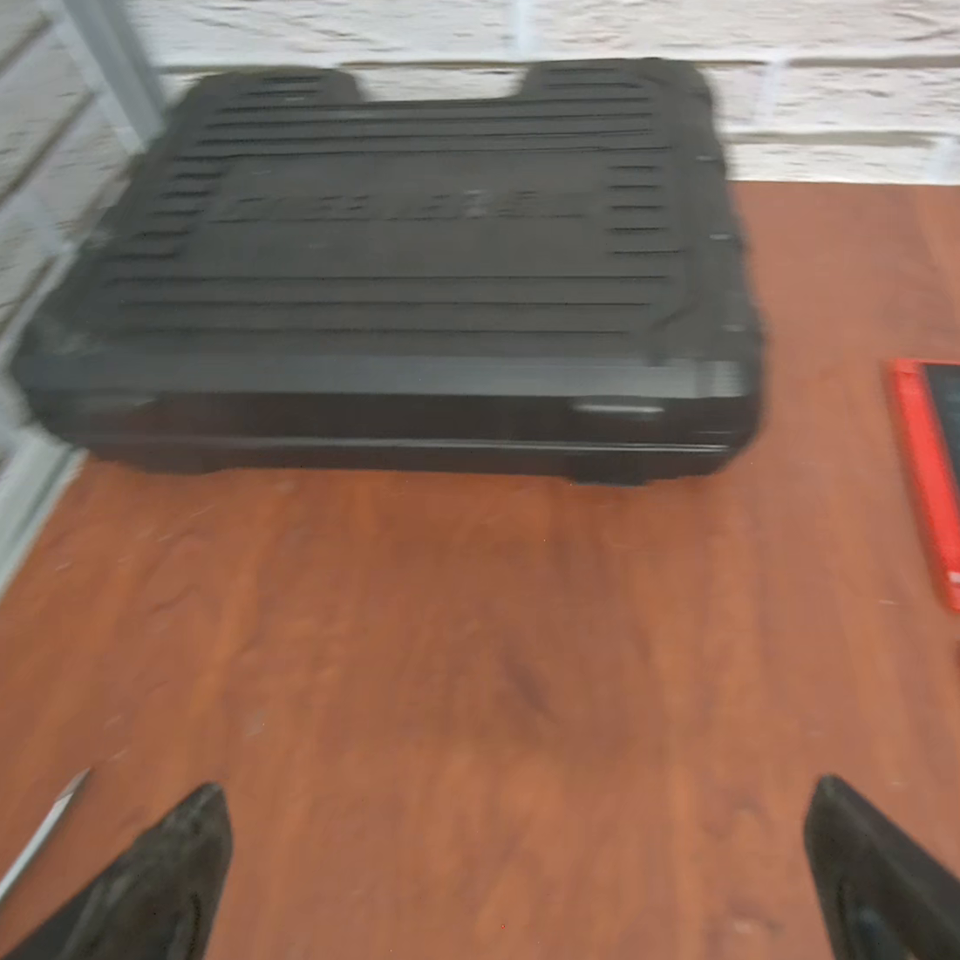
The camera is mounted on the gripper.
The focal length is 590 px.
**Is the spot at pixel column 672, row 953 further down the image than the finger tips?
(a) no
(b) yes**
b

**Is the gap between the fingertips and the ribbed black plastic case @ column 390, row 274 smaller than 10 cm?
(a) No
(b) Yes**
a

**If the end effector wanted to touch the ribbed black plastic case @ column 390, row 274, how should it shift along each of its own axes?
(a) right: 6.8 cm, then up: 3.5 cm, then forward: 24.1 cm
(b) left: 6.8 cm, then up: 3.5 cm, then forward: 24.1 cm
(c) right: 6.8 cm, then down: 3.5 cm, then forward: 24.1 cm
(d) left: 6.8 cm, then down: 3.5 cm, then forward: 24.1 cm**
b

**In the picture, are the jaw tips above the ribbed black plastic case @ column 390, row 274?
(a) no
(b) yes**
a

